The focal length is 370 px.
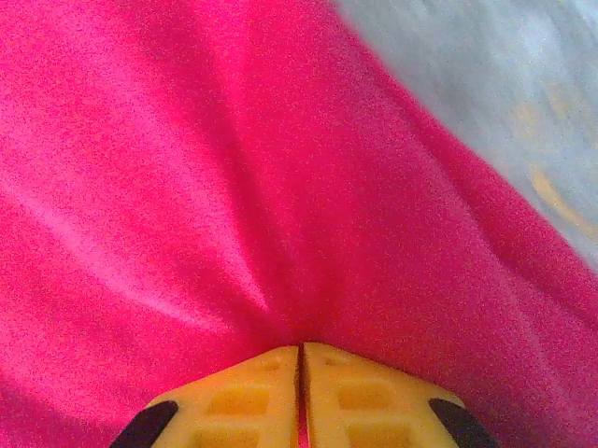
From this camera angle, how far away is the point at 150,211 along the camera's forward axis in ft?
0.28

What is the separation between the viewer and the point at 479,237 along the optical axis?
74 millimetres

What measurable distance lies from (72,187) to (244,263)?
0.144 feet

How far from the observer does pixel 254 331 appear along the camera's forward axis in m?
0.09

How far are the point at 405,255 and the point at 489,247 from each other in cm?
1.7

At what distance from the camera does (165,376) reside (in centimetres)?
9.4

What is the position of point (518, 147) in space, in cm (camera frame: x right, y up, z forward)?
(4.3, 1.5, 7.1)

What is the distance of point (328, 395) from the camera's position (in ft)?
0.22

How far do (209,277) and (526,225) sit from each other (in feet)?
0.23

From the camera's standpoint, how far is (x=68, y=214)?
0.09 m

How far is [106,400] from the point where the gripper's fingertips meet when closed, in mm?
54

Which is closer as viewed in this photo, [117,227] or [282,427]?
[282,427]

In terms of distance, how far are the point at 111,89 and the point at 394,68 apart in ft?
0.20

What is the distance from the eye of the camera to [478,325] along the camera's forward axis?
72 millimetres

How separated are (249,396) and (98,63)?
0.08m

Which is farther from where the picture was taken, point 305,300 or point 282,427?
point 305,300

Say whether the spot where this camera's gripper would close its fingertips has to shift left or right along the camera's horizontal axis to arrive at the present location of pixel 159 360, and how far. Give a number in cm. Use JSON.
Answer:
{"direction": "left", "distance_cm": 3.7}

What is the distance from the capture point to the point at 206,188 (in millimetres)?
82

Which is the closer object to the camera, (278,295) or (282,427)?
(282,427)

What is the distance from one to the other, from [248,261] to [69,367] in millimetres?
57

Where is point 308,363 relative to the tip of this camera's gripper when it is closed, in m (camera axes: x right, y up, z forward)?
(0.001, 0.005, -0.013)

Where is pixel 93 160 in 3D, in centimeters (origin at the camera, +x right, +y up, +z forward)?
(-4.7, 1.5, 8.3)

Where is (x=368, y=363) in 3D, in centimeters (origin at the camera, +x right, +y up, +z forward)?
(1.5, -3.0, 7.8)

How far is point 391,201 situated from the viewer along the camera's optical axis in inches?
2.95
